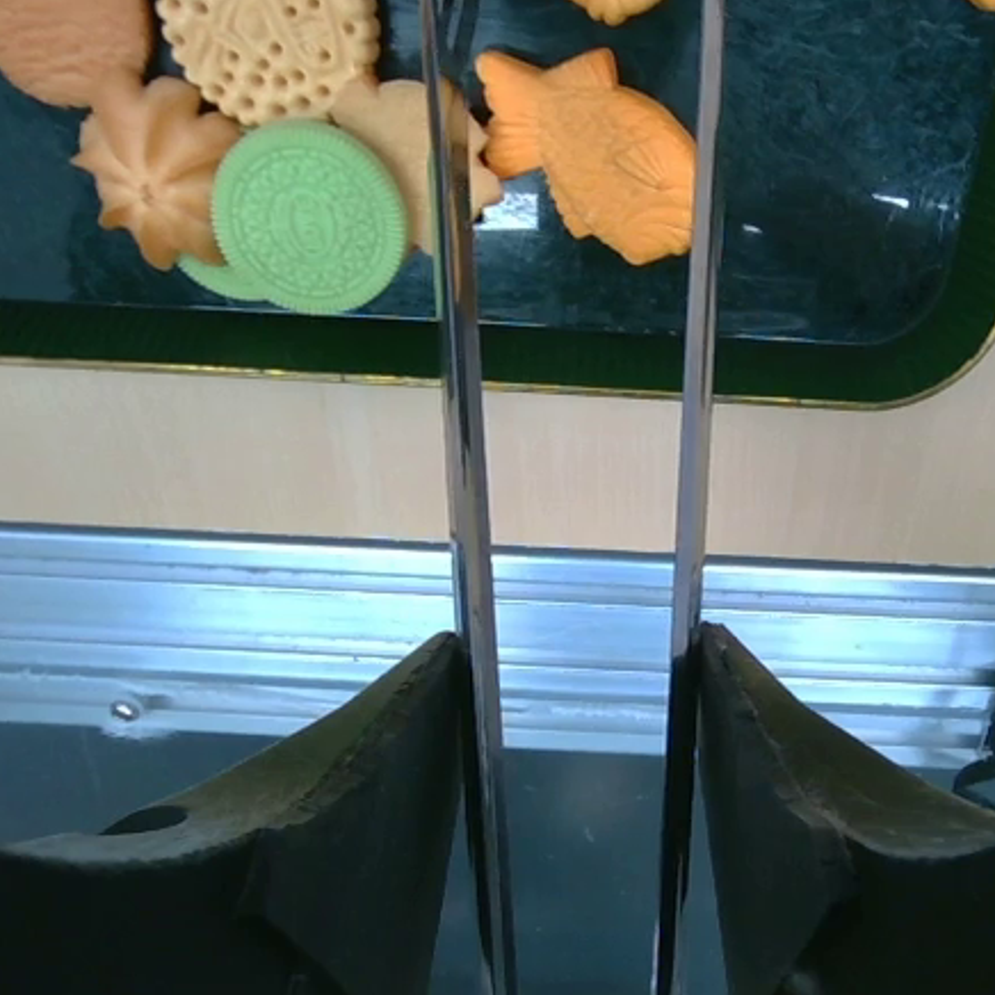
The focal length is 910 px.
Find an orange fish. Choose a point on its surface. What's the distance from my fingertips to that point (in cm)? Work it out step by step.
Where the fingertips would meet: at (581, 650), depth ≈ 14.9 cm
Orange fish: at (589, 151), depth ≈ 20.0 cm
Forward = object depth − fingertip depth = 20.0 − 14.9 = 5.1 cm
Right of the fingertips ≈ 0.0 cm
Down from the fingertips ≈ -10.4 cm
Total distance = √(forward² + right² + down²) = √(5.1² + 0.0² + (-10.4)²) = 11.6 cm
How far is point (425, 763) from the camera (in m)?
0.09
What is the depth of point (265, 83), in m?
0.20
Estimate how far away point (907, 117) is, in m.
0.21
